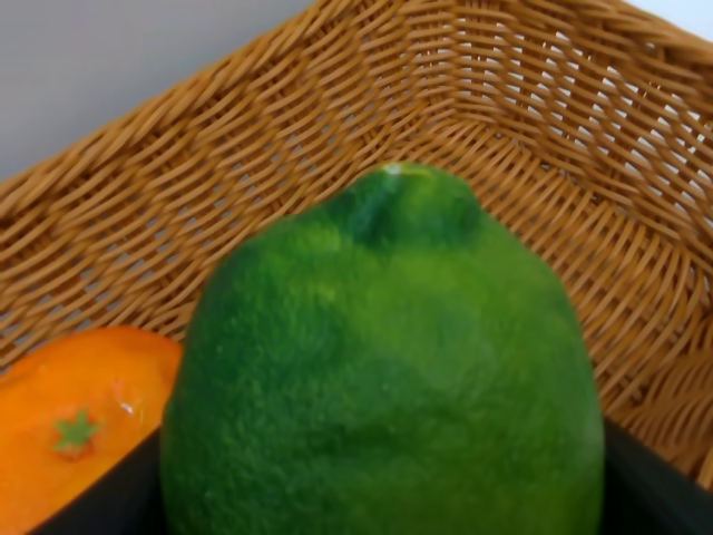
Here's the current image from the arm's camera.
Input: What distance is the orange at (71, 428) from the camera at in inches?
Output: Approx. 5.5 inches
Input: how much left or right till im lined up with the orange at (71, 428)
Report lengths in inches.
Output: Left 2.5 inches
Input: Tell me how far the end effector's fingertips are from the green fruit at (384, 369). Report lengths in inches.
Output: Approx. 2.2 inches
